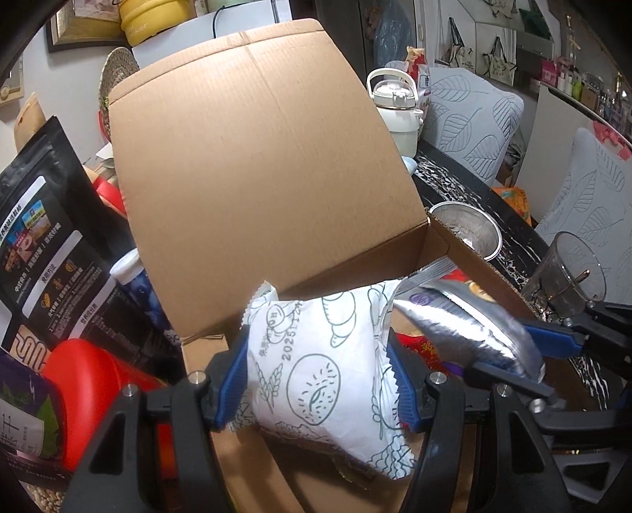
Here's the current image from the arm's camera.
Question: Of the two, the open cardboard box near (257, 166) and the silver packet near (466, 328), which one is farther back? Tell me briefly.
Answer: The open cardboard box, I'd say.

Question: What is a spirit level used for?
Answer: It is used to check whether a surface is perfectly horizontal or vertical.

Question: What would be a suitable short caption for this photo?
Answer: Gripper reaching for snack packets

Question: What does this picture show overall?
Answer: A black and blue gripper reaches around a white packet with food drawings in an open cardboard box, on a cluttered table with pouches, jars and a glass.

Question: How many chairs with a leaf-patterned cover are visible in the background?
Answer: Two chairs with leaf-patterned covers are visible.

